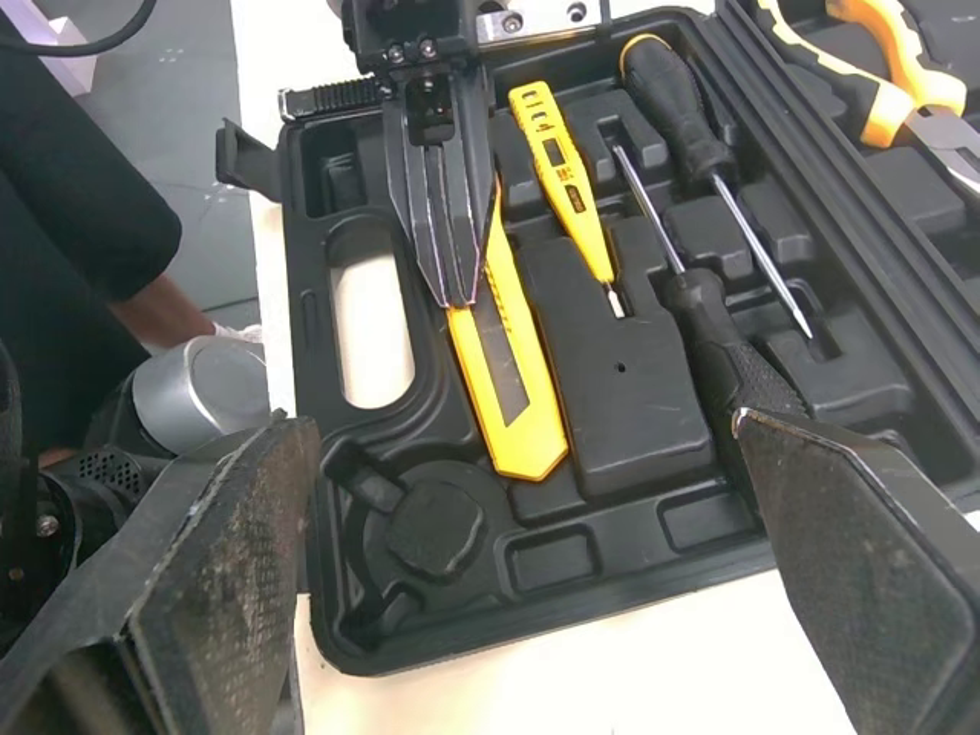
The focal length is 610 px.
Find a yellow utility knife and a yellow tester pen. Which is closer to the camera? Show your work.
Yellow utility knife: pixel (495, 336), depth: about 20.2 cm
Yellow tester pen: pixel (559, 167), depth: about 23.1 cm
Compare the depths: 20.2 < 23.1
Answer: yellow utility knife
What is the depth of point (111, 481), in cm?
29.4
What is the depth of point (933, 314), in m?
0.167
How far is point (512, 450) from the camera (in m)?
0.182
